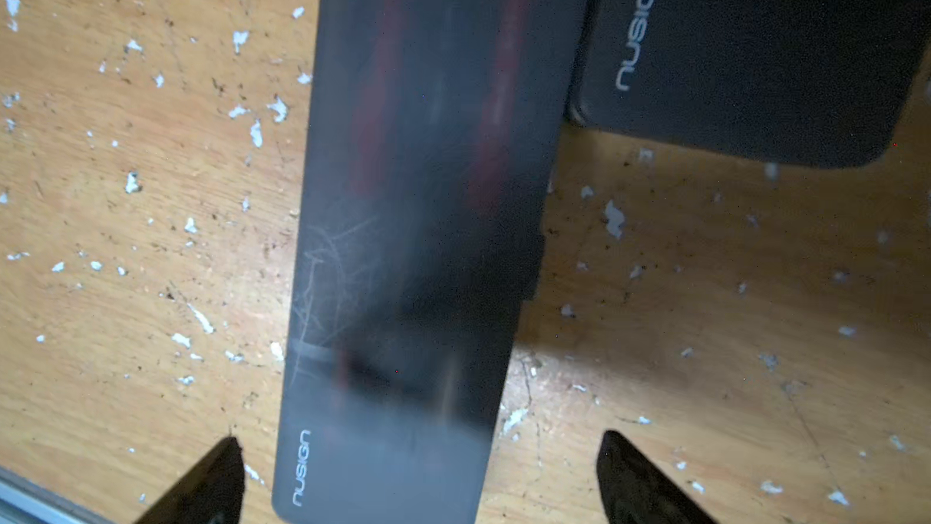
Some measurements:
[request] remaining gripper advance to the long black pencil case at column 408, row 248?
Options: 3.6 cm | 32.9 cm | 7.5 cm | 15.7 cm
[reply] 3.6 cm
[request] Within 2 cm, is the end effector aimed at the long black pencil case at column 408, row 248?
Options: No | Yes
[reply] No
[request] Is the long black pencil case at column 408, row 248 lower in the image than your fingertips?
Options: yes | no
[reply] no
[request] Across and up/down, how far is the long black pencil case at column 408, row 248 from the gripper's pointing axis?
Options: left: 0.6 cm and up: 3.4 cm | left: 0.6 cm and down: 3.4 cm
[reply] left: 0.6 cm and up: 3.4 cm
